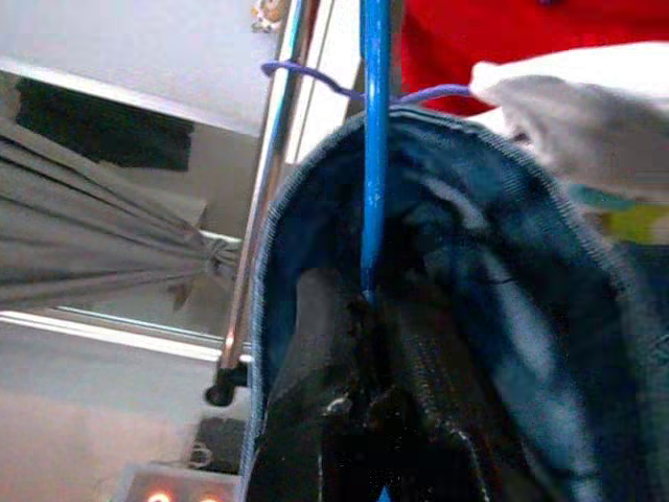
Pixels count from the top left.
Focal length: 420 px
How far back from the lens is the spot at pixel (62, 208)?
43.0 in
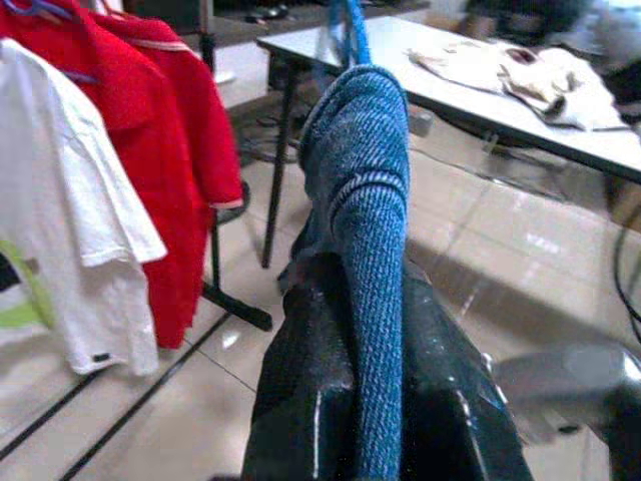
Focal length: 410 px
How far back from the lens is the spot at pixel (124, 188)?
21.8 in
